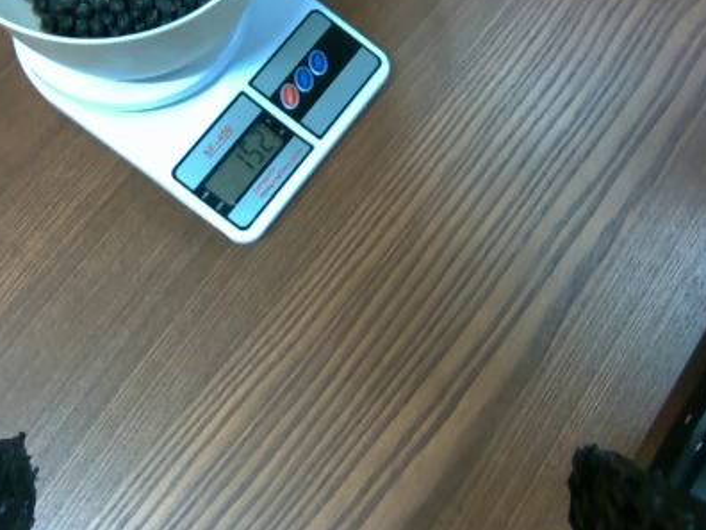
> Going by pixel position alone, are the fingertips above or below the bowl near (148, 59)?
Below.
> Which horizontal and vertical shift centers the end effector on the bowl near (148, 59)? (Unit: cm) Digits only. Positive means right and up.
-8.2, +4.0
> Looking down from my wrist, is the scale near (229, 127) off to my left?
Yes.
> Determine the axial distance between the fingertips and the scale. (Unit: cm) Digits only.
26.9
